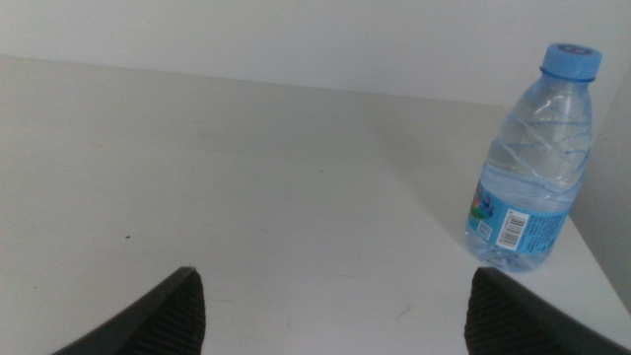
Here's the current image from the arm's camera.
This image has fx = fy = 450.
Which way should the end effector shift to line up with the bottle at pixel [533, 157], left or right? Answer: right
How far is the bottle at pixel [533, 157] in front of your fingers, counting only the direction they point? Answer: 0.182 m
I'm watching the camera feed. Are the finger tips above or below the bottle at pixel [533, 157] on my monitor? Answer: below
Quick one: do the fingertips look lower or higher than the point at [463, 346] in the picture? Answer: higher
